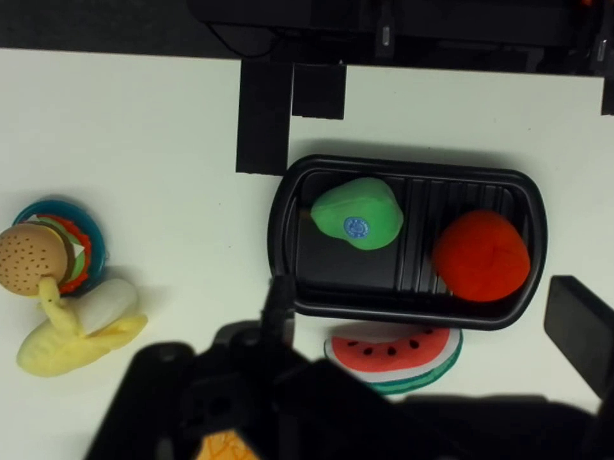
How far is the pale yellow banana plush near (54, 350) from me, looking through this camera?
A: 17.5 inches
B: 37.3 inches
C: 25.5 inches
A
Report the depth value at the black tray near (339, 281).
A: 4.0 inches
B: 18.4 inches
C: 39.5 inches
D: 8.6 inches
B
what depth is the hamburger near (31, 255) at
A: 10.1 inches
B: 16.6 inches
B
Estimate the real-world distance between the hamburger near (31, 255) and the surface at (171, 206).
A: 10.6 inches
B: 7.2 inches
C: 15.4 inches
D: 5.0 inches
D
